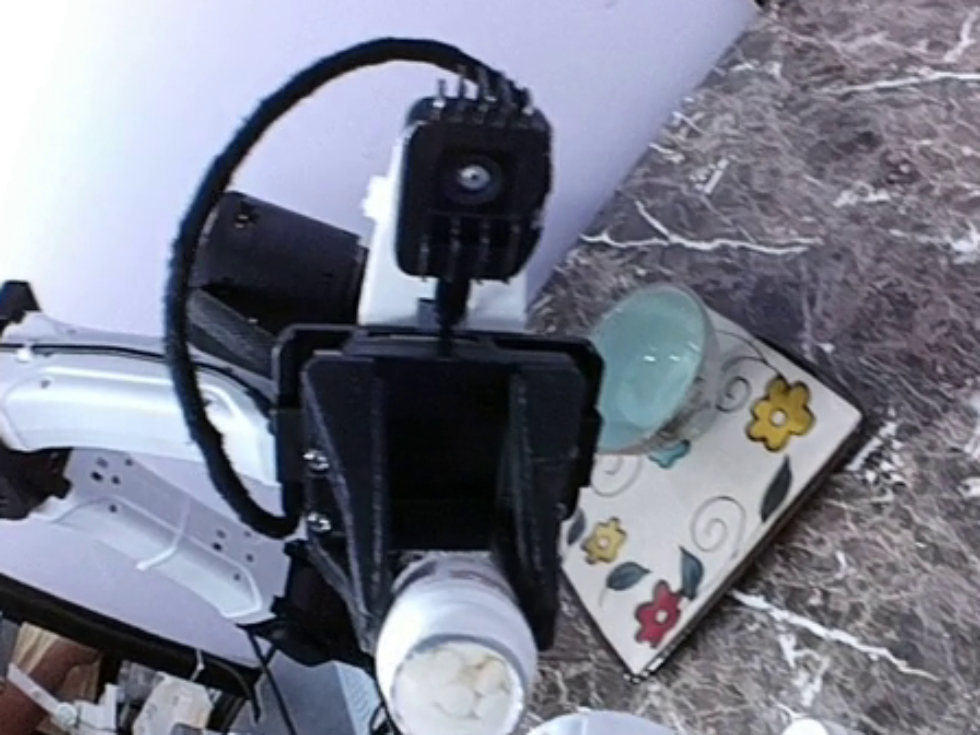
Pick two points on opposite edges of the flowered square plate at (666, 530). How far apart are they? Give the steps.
True span ~ 20.4 cm
Edge pixels: (590, 615), (795, 364)
Apparent span = sqrt((795 - 590)**2 + (615 - 364)**2) = 324 px
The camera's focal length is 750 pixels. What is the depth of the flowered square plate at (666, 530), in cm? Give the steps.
Depth = focal length * true span / apparent span = 750 * 20.4 / 324 = 47.2 cm
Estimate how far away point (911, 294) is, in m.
0.42
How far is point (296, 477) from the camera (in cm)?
22.2
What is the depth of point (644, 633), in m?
0.45
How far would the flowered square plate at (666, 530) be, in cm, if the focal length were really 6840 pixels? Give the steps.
Depth = focal length * true span / apparent span = 6840 * 20.4 / 324 = 430.7 cm
